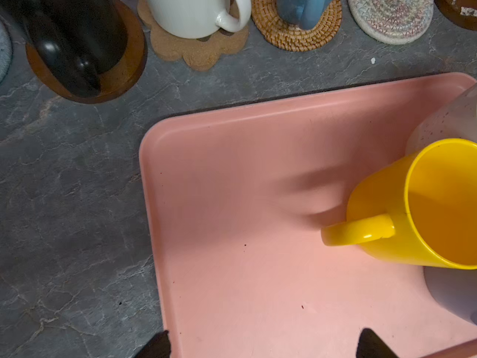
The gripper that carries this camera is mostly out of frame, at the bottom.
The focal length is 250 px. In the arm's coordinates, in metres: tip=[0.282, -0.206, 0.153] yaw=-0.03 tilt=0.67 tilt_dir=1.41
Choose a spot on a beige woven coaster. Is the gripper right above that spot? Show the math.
Beige woven coaster: pixel (284, 36)
Spot straight below the gripper: (246, 292)
Offset right in the image ≈ 0.040 m
Offset up in the image ≈ 0.253 m
Image right, in the arm's axes = (cos(yaw), sin(yaw)) = (cos(-0.03), sin(-0.03)) = (1.000, -0.030)
Image up, in the arm's axes = (-sin(yaw), cos(yaw)) = (0.030, 1.000)
Move = offset right * image right + offset up * image up = 0.040 * (1.000, -0.030) + 0.253 * (0.030, 1.000) = (0.048, 0.252) m
Target = tip + move = (0.282, -0.206) + (0.048, 0.252) = (0.330, 0.046) m
Distance to move = sqrt(0.048^2 + 0.252^2) = 0.257 m
Lined up (within 0.02 m)? 0.257 >= 0.02, so no
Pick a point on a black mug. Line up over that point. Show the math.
Black mug: pixel (65, 14)
Spot straight below the gripper: (246, 292)
Offset right in the image ≈ -0.137 m
Offset up in the image ≈ 0.194 m
Image right, in the arm's axes = (cos(yaw), sin(yaw)) = (cos(-0.03), sin(-0.03)) = (1.000, -0.030)
Image up, in the arm's axes = (-sin(yaw), cos(yaw)) = (0.030, 1.000)
Move = offset right * image right + offset up * image up = -0.137 * (1.000, -0.030) + 0.194 * (0.030, 1.000) = (-0.131, 0.198) m
Target = tip + move = (0.282, -0.206) + (-0.131, 0.198) = (0.151, -0.008) m
Distance to move = sqrt((-0.131)^2 + 0.198^2) = 0.237 m
Lined up before the move (within 0.02 m)? 0.237 >= 0.02, so no
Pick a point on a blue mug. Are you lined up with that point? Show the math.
Blue mug: pixel (307, 10)
Spot straight below the gripper: (246, 292)
Offset right in the image ≈ 0.046 m
Offset up in the image ≈ 0.213 m
Image right, in the arm's axes = (cos(yaw), sin(yaw)) = (cos(-0.03), sin(-0.03)) = (1.000, -0.030)
Image up, in the arm's axes = (-sin(yaw), cos(yaw)) = (0.030, 1.000)
Move = offset right * image right + offset up * image up = 0.046 * (1.000, -0.030) + 0.213 * (0.030, 1.000) = (0.052, 0.212) m
Target = tip + move = (0.282, -0.206) + (0.052, 0.212) = (0.334, 0.006) m
Distance to move = sqrt(0.052^2 + 0.212^2) = 0.218 m
Lined up (within 0.02 m)? 0.218 >= 0.02, so no
